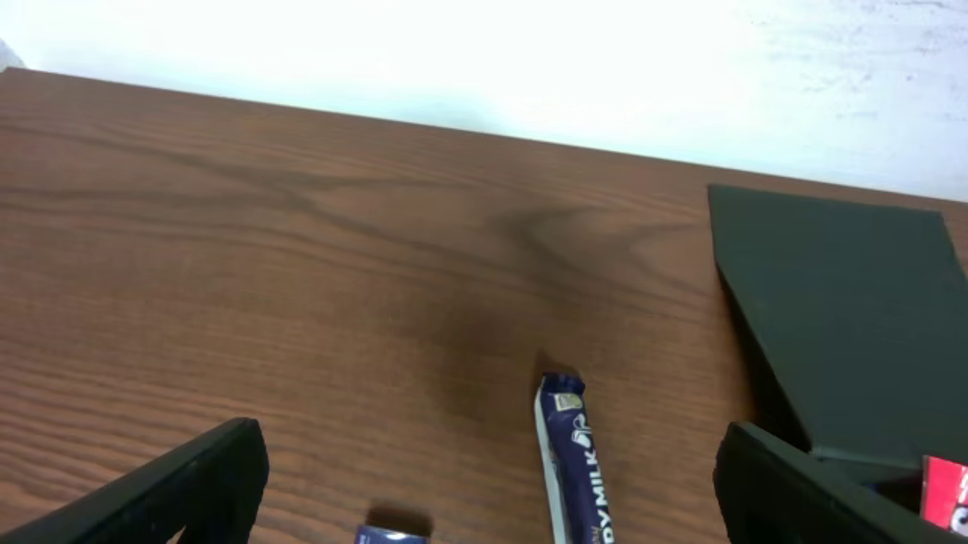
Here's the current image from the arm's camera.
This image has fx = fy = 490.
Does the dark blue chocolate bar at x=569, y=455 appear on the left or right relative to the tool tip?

Easy: right.

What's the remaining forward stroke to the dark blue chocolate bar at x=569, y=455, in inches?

It's 5.6 in.

